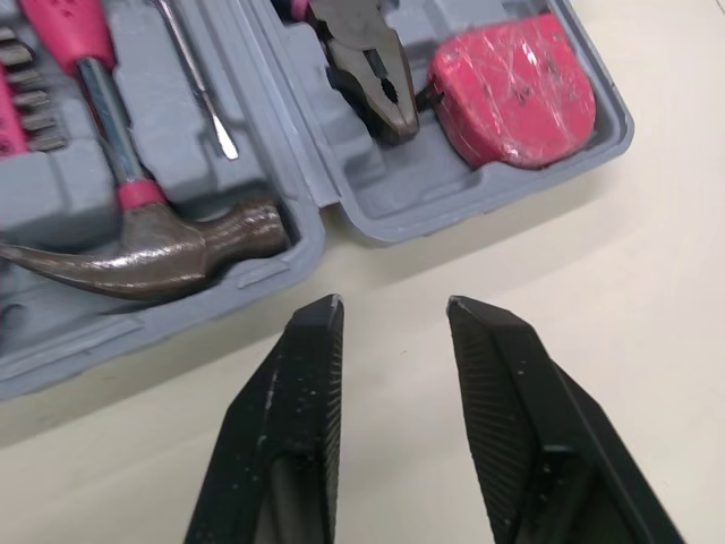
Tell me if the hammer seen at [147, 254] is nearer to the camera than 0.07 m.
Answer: no
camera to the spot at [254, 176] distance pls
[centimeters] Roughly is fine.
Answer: 14
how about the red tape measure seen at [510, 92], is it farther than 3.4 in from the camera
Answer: yes
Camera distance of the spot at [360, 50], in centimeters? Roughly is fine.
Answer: 15
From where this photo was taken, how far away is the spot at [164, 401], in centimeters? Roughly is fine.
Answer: 13
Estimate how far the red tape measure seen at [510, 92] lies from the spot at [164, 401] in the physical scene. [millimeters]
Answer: 154
